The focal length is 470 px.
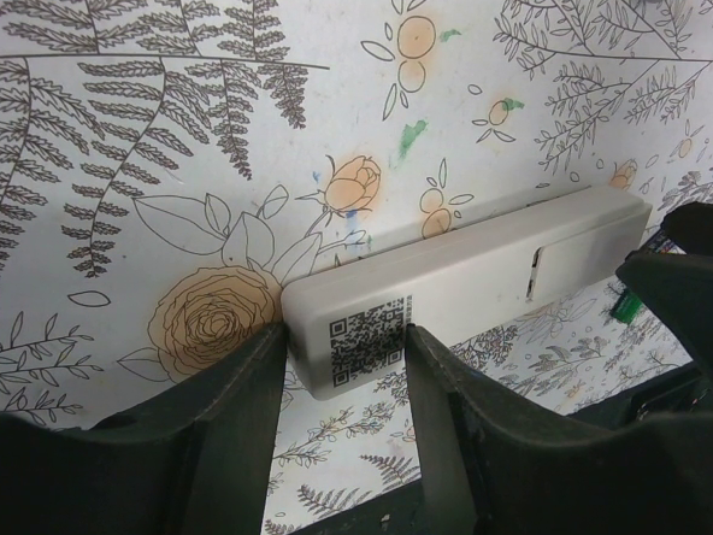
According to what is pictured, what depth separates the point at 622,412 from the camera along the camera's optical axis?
1.146 feet

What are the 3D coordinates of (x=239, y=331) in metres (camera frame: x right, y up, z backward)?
(-0.036, -0.020, -0.142)

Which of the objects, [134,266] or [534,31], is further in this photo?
[534,31]

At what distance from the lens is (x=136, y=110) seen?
10.3 centimetres

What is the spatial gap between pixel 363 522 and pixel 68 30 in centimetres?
23.4

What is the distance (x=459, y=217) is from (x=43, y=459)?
150 millimetres

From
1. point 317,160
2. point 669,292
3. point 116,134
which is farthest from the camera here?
point 669,292

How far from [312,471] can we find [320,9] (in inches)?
6.49

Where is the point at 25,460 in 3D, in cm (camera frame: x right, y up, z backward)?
(-2.5, -1.5, -3.5)

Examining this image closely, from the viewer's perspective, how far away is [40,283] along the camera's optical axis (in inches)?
4.25

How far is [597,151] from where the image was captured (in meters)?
0.195

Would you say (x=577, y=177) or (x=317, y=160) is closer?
(x=317, y=160)

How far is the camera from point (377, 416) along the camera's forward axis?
19.6 cm

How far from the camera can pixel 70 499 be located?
1.59 inches

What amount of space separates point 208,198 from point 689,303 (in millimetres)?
156

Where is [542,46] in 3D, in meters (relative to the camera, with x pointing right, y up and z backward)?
(0.061, 0.072, -0.156)

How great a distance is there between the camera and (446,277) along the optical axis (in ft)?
0.486

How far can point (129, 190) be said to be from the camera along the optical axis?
0.360ft

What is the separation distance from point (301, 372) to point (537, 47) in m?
0.129

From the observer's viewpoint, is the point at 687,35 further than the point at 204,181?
Yes

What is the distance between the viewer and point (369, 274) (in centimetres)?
14.3

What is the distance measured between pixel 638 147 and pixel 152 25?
7.87 inches

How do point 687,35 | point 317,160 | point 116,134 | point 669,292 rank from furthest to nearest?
point 687,35, point 669,292, point 317,160, point 116,134
